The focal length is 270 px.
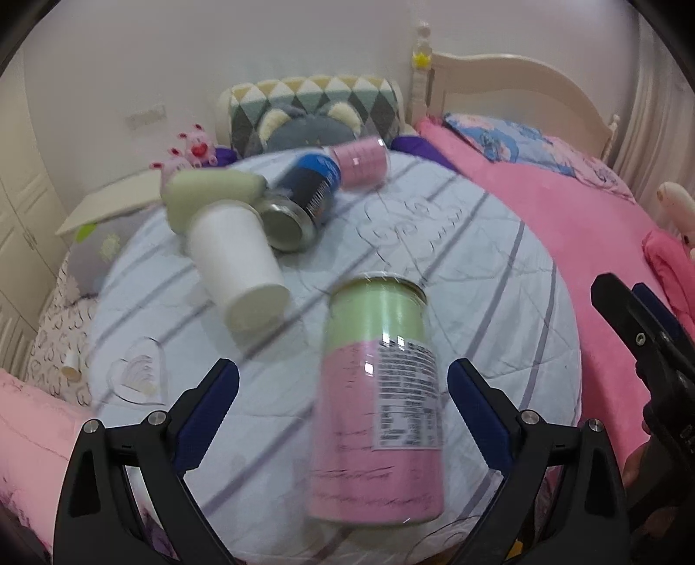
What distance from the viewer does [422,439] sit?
96 millimetres

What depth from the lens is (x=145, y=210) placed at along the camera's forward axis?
0.816 m

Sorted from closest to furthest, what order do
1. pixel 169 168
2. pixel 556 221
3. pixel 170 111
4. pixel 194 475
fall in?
pixel 194 475 → pixel 169 168 → pixel 556 221 → pixel 170 111

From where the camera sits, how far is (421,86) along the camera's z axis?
949mm

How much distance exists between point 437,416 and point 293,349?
0.377ft

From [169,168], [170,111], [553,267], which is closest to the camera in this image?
[553,267]

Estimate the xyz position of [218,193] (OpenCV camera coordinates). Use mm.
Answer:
(-128, -89, 236)

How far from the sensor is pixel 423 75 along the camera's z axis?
2.943 feet

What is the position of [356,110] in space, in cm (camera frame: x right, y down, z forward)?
(3.9, -65.5, 87.8)

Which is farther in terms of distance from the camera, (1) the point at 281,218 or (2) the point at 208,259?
(1) the point at 281,218

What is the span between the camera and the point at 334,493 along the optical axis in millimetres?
86

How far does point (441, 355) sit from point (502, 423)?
0.409 feet

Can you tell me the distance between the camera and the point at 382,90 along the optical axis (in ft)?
2.853

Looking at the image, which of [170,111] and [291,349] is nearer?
[291,349]

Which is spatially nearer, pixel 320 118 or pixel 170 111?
pixel 320 118

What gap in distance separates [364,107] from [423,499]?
3.631 ft

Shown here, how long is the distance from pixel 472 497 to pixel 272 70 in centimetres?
133.3

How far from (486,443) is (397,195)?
0.314m

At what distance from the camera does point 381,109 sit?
2.923ft

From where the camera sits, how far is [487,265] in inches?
9.88

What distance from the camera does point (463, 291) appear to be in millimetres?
228

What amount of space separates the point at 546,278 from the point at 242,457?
12.89 inches

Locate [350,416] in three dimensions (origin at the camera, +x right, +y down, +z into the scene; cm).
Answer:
(0.1, 5.8, 10.6)
